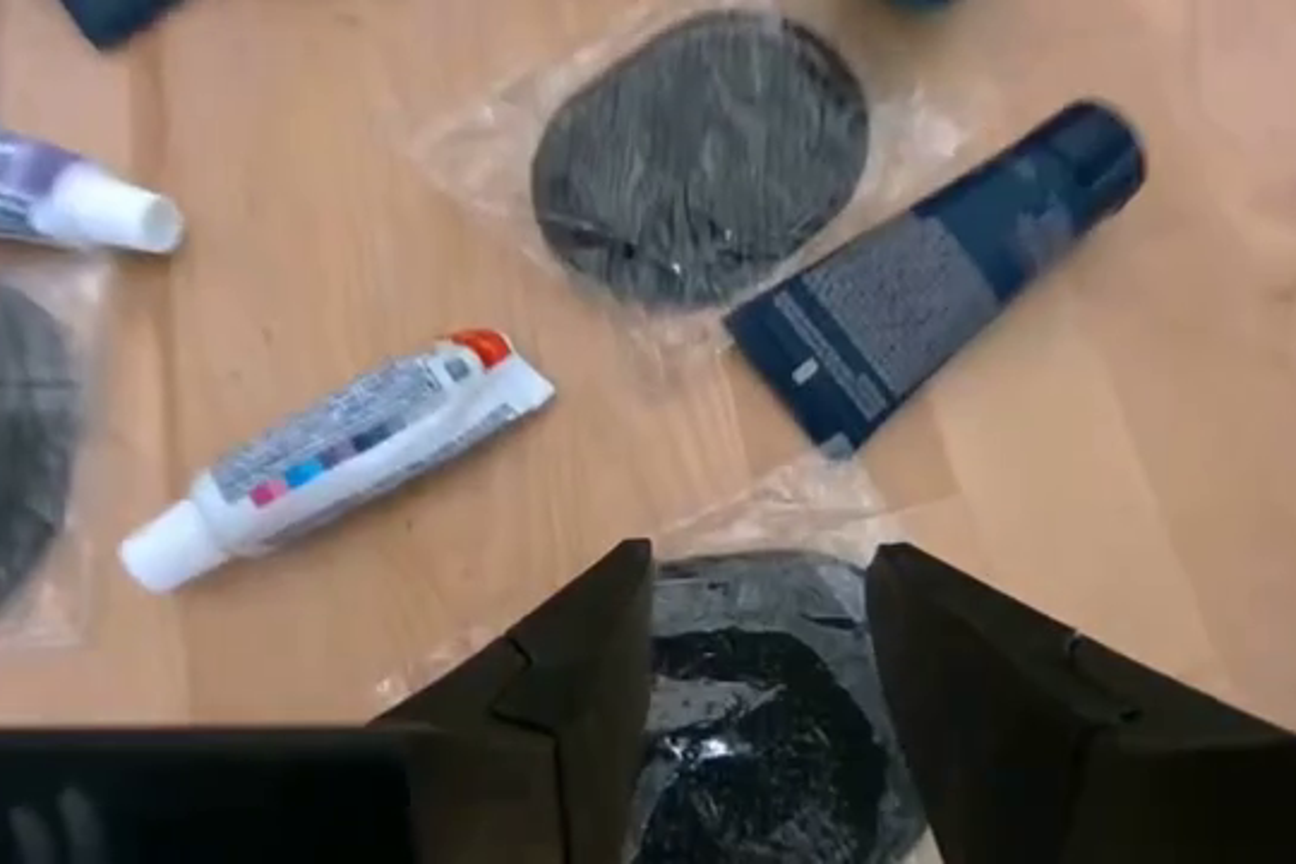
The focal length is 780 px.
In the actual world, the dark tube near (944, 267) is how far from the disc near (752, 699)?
about 11.2 centimetres
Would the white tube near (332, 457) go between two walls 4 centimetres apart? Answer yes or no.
yes
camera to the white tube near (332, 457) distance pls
about 17.5 centimetres
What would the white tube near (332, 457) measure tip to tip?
about 9.8 centimetres
